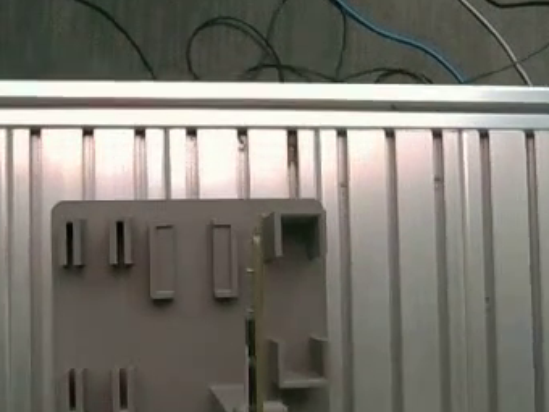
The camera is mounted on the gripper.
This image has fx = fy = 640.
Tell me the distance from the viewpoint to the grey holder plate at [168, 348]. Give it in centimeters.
46.7 centimeters

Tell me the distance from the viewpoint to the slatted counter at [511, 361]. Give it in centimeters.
52.3 centimeters

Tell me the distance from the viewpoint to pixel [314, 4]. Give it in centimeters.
146.4 centimeters

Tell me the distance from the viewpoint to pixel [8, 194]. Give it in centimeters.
47.3 centimeters

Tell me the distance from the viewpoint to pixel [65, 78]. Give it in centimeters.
133.9 centimeters

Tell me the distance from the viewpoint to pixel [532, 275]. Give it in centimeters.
53.9 centimeters

